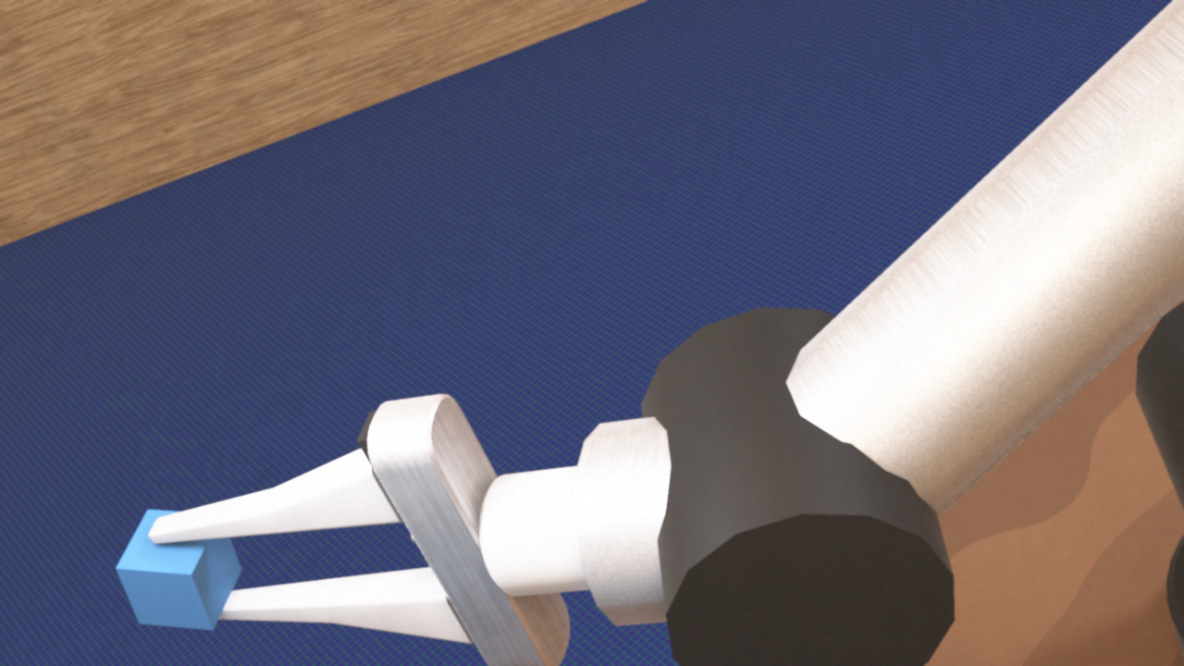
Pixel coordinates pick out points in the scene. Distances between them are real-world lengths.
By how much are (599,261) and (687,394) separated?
178.5cm

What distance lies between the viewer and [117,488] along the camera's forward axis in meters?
2.533

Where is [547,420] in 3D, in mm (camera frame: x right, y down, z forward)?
(-53, 103, 2316)

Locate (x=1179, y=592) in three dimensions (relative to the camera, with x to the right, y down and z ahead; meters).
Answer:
(0.268, 0.118, 0.898)

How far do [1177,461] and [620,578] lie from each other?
0.257 m

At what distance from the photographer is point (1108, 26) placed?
2.471 m

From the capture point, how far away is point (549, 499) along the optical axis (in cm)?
74.5

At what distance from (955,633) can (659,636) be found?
1.048 metres

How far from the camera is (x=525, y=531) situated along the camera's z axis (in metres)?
0.745

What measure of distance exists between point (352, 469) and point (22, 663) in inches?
67.85

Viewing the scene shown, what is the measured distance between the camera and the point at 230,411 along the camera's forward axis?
2565 millimetres

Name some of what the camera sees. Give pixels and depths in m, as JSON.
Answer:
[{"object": "cube", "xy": [178, 577], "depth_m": 0.812}]

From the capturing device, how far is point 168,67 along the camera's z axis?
2.945 m

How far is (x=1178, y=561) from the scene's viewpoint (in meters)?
0.911

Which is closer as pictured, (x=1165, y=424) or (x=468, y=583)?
(x=468, y=583)

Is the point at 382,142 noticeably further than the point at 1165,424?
Yes

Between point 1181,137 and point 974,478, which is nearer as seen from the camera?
point 1181,137

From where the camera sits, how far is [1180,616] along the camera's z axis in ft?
2.915
